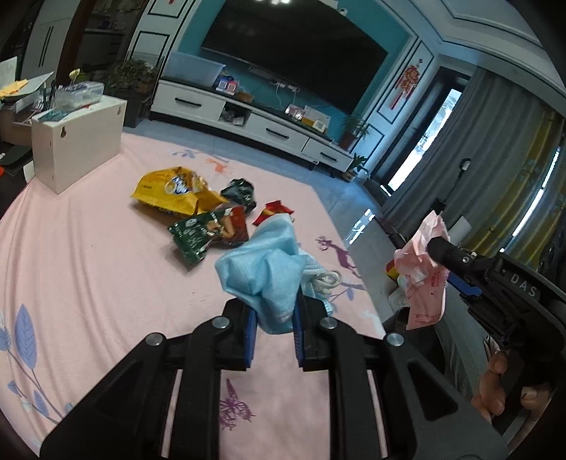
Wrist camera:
Operator: Estimate the camera's range to the point at (173, 125). (Unit: centimetres) Spell it out.
Robot: One hundred sixty-two centimetres
Operator: Tell me: the point at (387, 156) or the point at (410, 280), which is nearer the camera?
Robot: The point at (410, 280)
Operator: Can you tell me which is farther away, the point at (338, 64) or the point at (283, 248)?
Robot: The point at (338, 64)
